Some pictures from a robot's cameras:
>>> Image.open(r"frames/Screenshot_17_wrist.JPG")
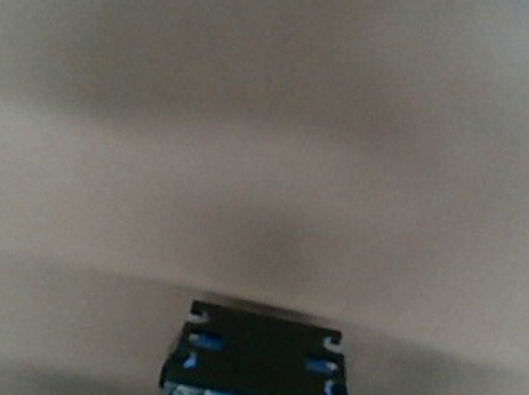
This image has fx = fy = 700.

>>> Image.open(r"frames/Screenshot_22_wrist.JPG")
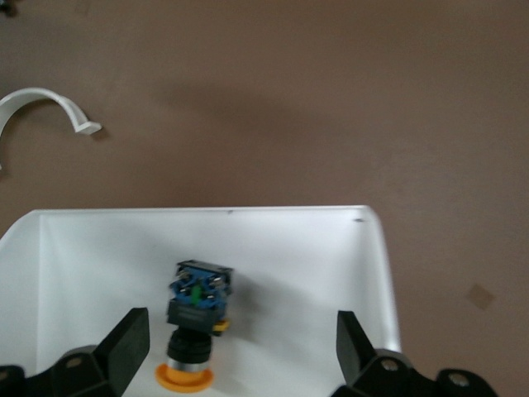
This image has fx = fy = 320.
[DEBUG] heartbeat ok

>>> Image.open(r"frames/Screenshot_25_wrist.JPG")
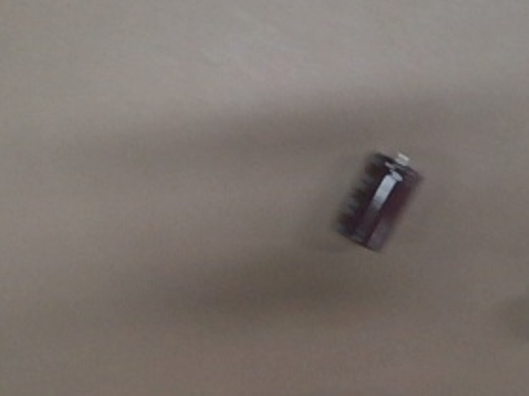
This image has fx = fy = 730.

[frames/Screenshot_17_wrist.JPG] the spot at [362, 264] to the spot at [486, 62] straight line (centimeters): 5
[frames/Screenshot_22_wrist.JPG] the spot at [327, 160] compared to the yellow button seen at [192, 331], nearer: yellow button seen at [192, 331]
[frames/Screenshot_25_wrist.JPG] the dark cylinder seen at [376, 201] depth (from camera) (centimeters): 41
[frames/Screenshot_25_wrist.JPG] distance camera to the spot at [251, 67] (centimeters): 43
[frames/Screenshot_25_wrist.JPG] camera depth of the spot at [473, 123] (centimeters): 43
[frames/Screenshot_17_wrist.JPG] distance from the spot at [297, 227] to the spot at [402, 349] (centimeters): 4
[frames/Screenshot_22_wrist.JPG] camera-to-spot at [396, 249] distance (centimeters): 42
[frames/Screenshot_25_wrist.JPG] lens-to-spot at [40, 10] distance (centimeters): 43
